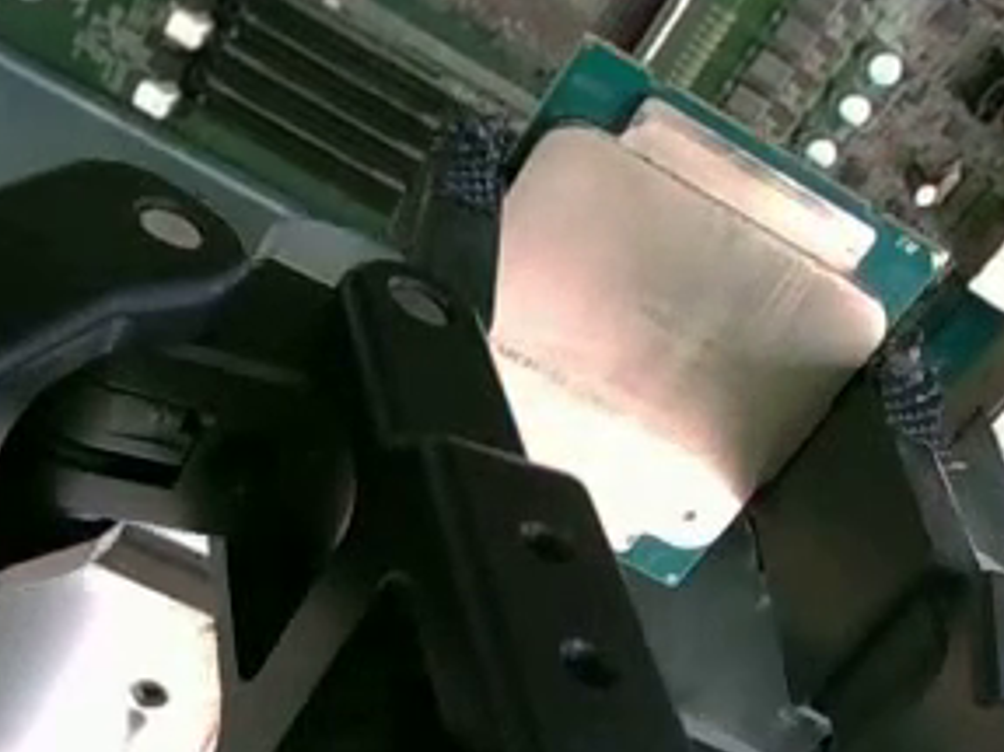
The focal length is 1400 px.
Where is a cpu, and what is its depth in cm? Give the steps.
Position in the image: (673, 327)
Opposite edges: (512, 183), (809, 429)
Size in pixels = √((809 − 512)² + (429 − 183)²) = 386 px
Physical size ≈ 4.2 cm
Depth = focal length × physical size ÷ size in pixels = 1400 × 4.2 ÷ 386 = 15.2 cm
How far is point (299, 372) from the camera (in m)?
0.104
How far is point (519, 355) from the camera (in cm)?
14.7
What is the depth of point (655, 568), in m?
0.162
